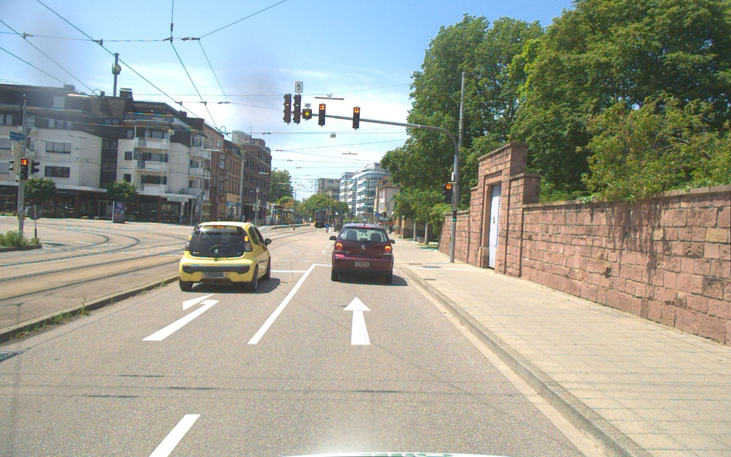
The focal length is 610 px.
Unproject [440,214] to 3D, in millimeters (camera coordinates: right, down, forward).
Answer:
(3646, -490, 32477)

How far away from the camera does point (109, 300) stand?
10784 mm

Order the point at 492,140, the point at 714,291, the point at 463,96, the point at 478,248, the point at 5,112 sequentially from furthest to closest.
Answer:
the point at 5,112, the point at 463,96, the point at 492,140, the point at 478,248, the point at 714,291

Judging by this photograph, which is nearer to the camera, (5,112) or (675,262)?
(675,262)

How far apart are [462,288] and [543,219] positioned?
325 centimetres

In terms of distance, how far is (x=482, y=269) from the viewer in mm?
20975

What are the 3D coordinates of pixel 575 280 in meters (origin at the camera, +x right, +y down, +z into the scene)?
(4.37, 1.14, 13.18)

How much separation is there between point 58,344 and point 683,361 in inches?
285

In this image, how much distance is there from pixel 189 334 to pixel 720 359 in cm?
656

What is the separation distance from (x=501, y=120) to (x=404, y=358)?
96.7 ft

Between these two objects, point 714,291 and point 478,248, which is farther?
point 478,248

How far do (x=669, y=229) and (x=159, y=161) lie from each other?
76.6 meters

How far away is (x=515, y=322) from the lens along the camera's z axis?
9158 millimetres

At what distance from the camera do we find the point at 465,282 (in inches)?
603

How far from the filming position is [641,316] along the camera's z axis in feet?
32.6

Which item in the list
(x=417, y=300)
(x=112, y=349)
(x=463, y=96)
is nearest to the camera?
(x=112, y=349)

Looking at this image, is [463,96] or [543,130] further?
[463,96]

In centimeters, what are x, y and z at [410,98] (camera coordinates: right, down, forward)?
(265, -816, 4159)

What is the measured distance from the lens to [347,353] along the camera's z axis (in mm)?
7356

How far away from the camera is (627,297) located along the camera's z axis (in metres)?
10.7

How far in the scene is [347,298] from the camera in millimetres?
12529

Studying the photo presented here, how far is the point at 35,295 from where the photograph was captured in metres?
11.0

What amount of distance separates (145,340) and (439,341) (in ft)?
12.5
